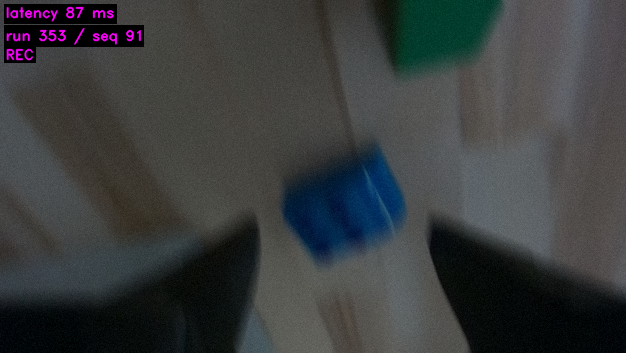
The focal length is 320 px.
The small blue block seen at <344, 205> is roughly 2 inches across.
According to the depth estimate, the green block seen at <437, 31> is 4 inches from the camera.
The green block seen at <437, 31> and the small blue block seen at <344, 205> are 3 inches apart.
